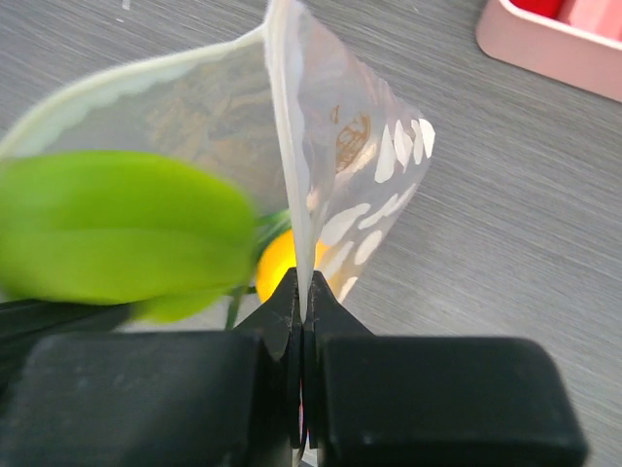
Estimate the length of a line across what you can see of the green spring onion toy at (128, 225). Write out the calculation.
True span ≈ 4.1 cm
Edges: (128, 152), (128, 302)
Span in the image = 302 − 152 = 150 px
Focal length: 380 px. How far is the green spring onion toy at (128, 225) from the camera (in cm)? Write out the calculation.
Depth = focal length × true span ÷ span in the image = 380 × 4.1 ÷ 150 = 10.4 cm
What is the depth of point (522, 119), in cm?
34.1
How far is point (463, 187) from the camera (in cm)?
34.8
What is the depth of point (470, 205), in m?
0.347
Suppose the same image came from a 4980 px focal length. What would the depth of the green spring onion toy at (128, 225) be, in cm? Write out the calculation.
Depth = focal length × true span ÷ span in the image = 4980 × 4.1 ÷ 150 = 136.1 cm
